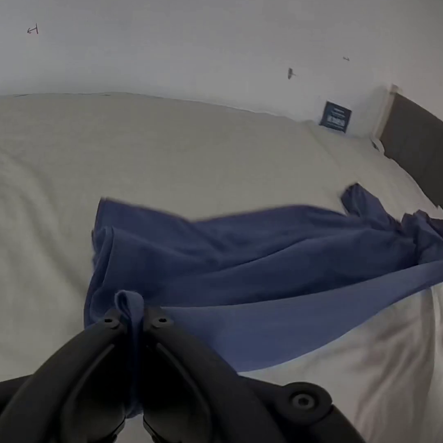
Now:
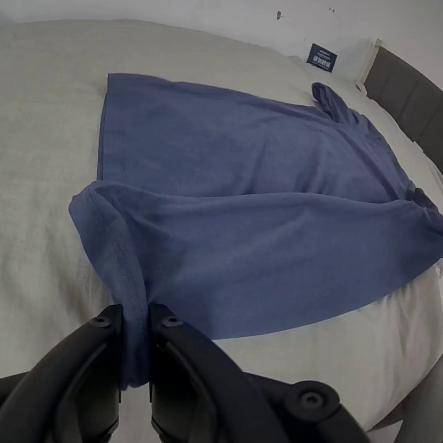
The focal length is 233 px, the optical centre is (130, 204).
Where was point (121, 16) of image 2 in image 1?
[108, 86]
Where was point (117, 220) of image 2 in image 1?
moved
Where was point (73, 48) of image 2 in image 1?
[28, 171]
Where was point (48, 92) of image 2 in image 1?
out of view
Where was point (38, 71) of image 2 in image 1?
out of view
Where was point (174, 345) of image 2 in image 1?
on the gripper
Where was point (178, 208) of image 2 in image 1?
moved
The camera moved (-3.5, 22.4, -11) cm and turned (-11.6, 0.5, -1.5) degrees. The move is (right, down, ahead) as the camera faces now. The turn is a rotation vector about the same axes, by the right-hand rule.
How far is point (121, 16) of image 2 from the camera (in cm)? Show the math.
In image 1: (108, 86)
Lens distortion: too large to triangulate
Depth ≈ 79.7 cm
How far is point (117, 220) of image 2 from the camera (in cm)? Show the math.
In image 1: it moved, so can't triangulate
Depth ≈ 14.7 cm
